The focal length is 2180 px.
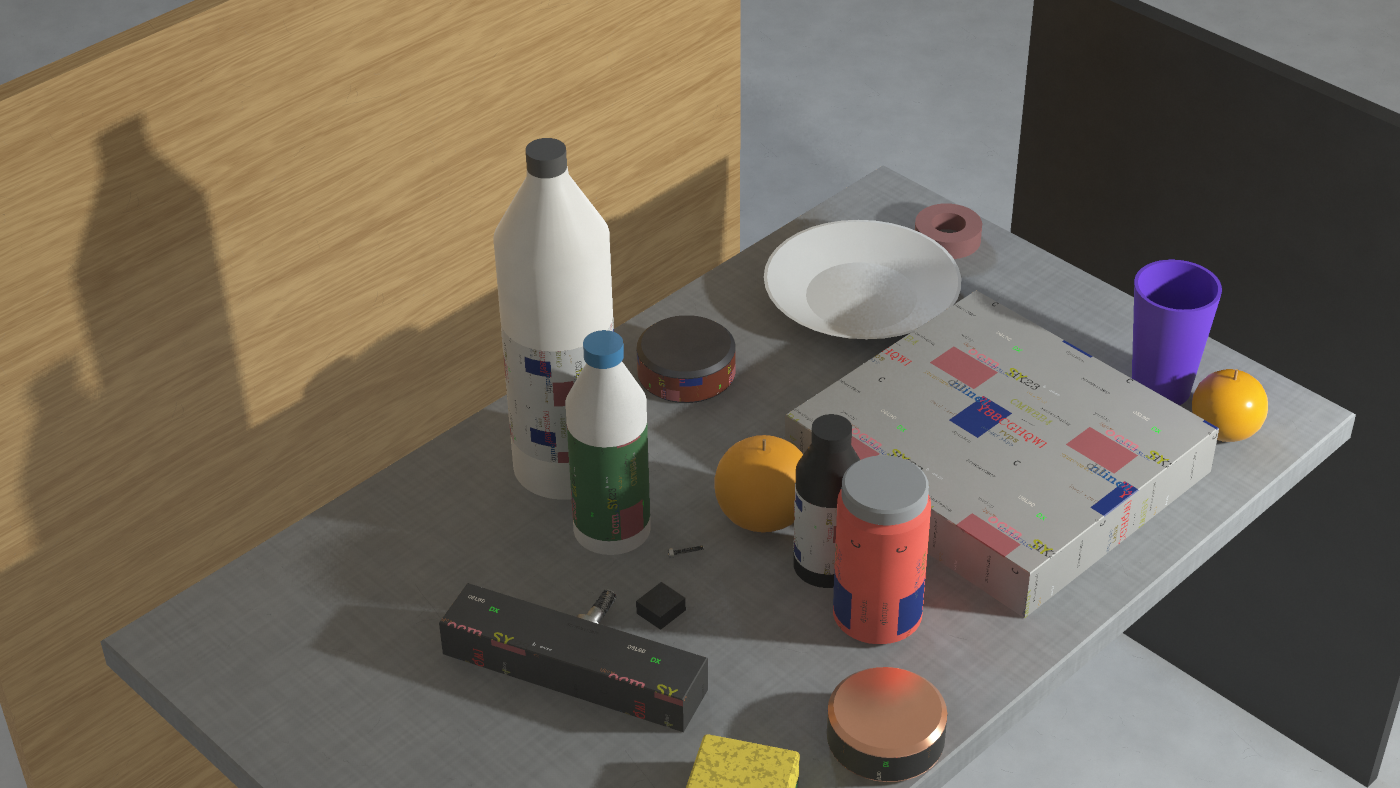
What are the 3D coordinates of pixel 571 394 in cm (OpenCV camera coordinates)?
(-9.7, 0.0, 165.2)

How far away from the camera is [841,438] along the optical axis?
63.45 inches

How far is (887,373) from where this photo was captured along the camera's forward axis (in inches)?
71.47

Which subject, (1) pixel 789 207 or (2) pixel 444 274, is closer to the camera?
(2) pixel 444 274

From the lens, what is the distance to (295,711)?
160.2 centimetres

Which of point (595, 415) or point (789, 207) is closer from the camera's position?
point (595, 415)

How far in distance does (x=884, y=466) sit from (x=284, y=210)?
1.988ft

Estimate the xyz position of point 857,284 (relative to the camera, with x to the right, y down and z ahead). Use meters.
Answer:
(0.143, -0.099, 1.982)

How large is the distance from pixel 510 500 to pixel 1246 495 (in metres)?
0.597

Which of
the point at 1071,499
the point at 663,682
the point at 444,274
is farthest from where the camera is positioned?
the point at 444,274

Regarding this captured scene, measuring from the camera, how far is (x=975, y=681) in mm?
1618

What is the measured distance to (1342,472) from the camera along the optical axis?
7.265 feet

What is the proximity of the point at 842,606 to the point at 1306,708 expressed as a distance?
98.5cm

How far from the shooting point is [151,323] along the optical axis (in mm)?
1827

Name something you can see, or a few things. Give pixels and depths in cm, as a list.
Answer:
- can (686, 359): 185.4 cm
- box (1017, 445): 174.5 cm

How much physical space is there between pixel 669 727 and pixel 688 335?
0.414 m

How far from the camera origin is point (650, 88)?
215.5 centimetres

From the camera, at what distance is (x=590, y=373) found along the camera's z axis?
1.631 m
